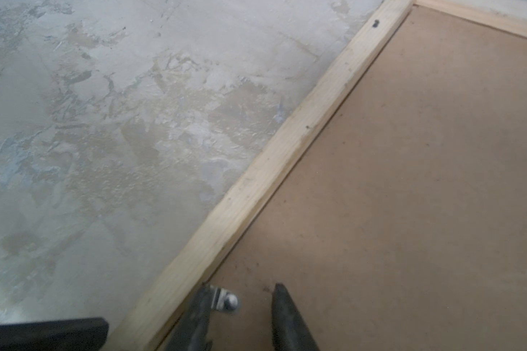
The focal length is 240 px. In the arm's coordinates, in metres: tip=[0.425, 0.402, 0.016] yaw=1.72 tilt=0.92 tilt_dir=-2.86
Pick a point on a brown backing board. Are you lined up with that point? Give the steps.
Brown backing board: at (422, 231)
Spot straight below the gripper: (243, 302)
Error right in the picture ≈ 0.082 m
Error up in the picture ≈ 0.026 m
Picture right, in the arm's axes = (cos(yaw), sin(yaw)) = (cos(1.72), sin(1.72)) = (-0.149, 0.989)
Picture up, in the arm's axes = (-sin(yaw), cos(yaw)) = (-0.989, -0.149)
Move = error right * picture right + error up * picture up = 0.082 * (-0.149, 0.989) + 0.026 * (-0.989, -0.149) = (-0.038, 0.077) m
Target = tip + move = (0.425, 0.402) + (-0.038, 0.077) = (0.387, 0.479) m
Distance to move = sqrt((-0.038)^2 + 0.077^2) = 0.086 m
Lined up (within 0.02 m)? 0.086 >= 0.02, so no
